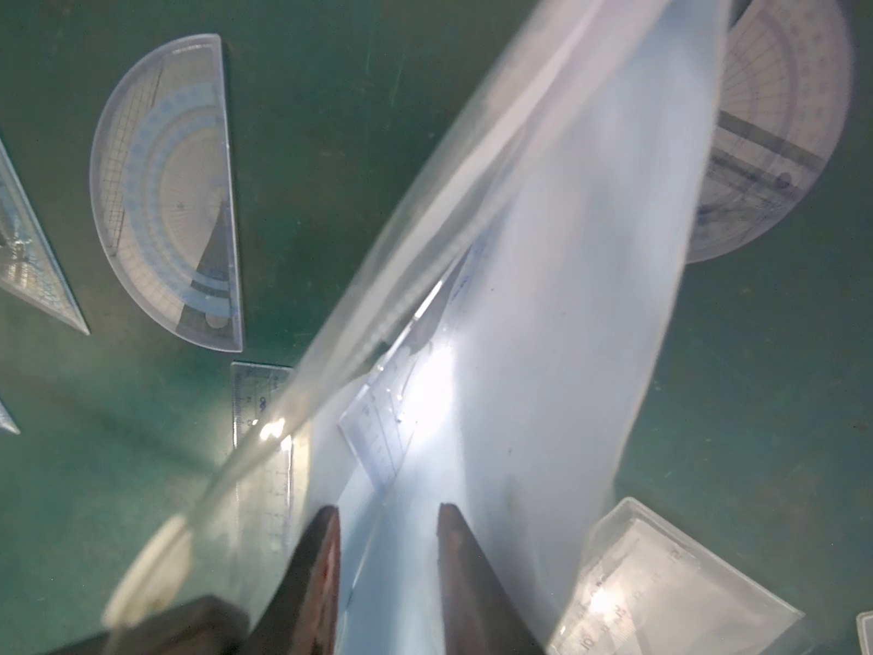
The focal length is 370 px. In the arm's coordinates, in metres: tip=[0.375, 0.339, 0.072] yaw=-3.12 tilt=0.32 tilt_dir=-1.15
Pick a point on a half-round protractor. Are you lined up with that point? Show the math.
Half-round protractor: at (161, 180)
Spot straight below the gripper: (403, 431)
Offset right in the picture ~ -0.092 m
Offset up in the picture ~ 0.090 m
Picture right, in the arm's axes = (cos(yaw), sin(yaw)) = (cos(-3.12), sin(-3.12)) = (-1.000, -0.022)
Picture up, in the arm's axes = (-sin(yaw), cos(yaw)) = (0.022, -1.000)
Move = offset right * picture right + offset up * picture up = -0.092 * (-1.000, -0.022) + 0.090 * (0.022, -1.000) = (0.094, -0.088) m
New position = tip + move = (0.375, 0.339) + (0.094, -0.088) = (0.469, 0.251) m
Distance to move = sqrt(0.094**2 + (-0.088)**2) = 0.129 m
Lined up (within 0.02 m)? 0.129 >= 0.02, so no
